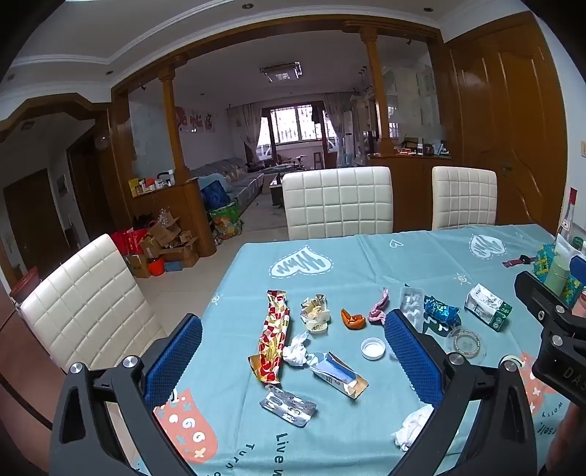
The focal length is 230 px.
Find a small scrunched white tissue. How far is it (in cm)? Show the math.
Location: (296, 349)
Edge pixels: (283, 348), (306, 349)
Apparent span = sqrt((306 - 283)^2 + (349 - 348)^2) = 23 px
True span: about 3.7 cm
Distance from the camera = focal length * true span / apparent span = 230 * 3.7 / 23 = 37.0 cm
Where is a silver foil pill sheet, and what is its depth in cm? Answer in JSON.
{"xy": [289, 405], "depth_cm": 26.5}
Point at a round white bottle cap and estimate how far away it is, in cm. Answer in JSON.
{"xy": [373, 347], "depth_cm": 33.4}
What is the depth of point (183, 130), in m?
3.225
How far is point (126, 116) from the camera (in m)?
1.810
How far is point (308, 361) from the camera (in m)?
0.332
